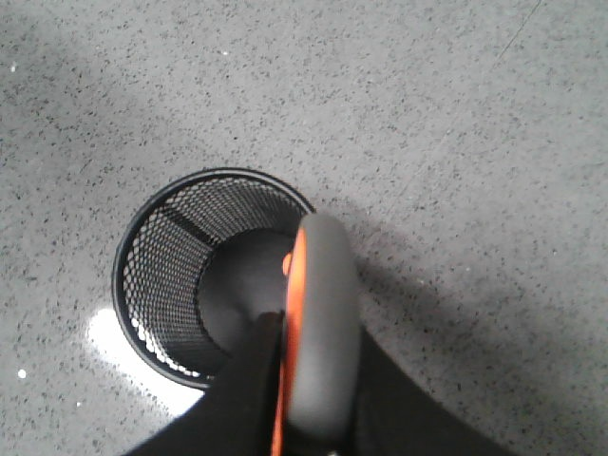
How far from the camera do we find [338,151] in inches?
11.65

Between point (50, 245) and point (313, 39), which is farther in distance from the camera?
point (313, 39)

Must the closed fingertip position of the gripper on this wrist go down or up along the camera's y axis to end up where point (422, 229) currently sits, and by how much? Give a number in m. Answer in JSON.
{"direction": "up", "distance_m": 0.025}

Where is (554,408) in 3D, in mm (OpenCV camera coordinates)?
(131, 101, 249)

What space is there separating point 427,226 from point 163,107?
7.41 inches

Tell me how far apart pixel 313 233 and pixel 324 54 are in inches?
9.82

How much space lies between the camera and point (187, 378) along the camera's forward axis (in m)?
0.178

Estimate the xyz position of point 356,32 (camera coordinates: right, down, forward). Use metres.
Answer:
(0.033, -0.126, 0.318)

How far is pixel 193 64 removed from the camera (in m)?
0.320

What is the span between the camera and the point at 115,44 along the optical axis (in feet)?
1.077

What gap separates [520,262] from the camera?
0.887 ft

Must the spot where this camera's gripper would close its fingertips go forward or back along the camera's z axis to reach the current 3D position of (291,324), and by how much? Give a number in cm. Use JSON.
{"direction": "back", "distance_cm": 2.2}

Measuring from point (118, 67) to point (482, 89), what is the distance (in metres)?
0.244

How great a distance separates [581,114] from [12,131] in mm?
369

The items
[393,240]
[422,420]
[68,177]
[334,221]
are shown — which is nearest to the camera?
[422,420]

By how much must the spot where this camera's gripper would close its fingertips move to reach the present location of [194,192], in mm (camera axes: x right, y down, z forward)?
(-50, -43, 87)

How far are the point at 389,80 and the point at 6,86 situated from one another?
263mm

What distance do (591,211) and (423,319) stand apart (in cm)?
11.9

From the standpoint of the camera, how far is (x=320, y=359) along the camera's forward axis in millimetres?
73

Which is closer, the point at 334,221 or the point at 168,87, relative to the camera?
the point at 334,221

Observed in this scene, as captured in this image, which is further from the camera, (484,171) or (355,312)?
(484,171)

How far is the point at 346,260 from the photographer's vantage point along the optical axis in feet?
0.290

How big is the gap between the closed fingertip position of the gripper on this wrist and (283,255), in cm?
15.8

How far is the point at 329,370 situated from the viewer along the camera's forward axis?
0.073 meters

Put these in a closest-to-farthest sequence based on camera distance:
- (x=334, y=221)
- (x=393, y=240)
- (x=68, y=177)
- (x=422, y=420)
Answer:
(x=422, y=420)
(x=334, y=221)
(x=393, y=240)
(x=68, y=177)

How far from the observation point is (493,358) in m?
0.257

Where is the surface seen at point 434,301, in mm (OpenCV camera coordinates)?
(73, 48, 268)
